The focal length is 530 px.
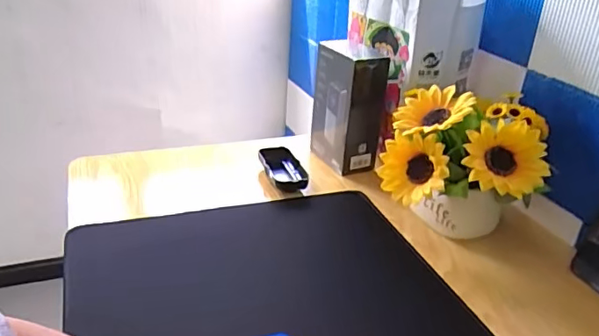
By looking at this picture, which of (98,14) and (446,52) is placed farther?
(98,14)

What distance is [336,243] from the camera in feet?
2.277

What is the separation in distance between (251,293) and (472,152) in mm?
326

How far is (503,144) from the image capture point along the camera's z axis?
1.982ft

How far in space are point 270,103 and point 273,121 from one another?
0.058m

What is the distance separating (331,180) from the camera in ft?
2.675

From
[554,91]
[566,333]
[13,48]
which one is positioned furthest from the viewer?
[13,48]

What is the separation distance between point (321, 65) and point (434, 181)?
0.938 ft

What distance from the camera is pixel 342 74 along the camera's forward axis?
771 millimetres

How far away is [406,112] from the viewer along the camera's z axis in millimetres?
672

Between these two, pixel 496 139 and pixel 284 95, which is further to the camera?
pixel 284 95

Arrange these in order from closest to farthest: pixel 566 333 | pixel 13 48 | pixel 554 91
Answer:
pixel 566 333 → pixel 554 91 → pixel 13 48

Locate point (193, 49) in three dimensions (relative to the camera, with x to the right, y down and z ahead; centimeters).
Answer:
(-33.1, -37.0, 163.9)

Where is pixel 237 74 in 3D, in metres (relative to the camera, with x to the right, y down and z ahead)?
(-0.194, -0.294, 1.647)

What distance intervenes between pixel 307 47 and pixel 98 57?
2.067ft

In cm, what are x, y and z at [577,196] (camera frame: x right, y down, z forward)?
(34.6, 3.5, 66.9)

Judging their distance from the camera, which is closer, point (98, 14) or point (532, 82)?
point (532, 82)

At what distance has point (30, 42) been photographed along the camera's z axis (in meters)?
1.481

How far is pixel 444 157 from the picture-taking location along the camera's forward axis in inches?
23.99

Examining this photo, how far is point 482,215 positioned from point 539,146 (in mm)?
114

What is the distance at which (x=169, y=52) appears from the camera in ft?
5.342

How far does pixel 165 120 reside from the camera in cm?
166.1

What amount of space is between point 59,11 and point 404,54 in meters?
1.110
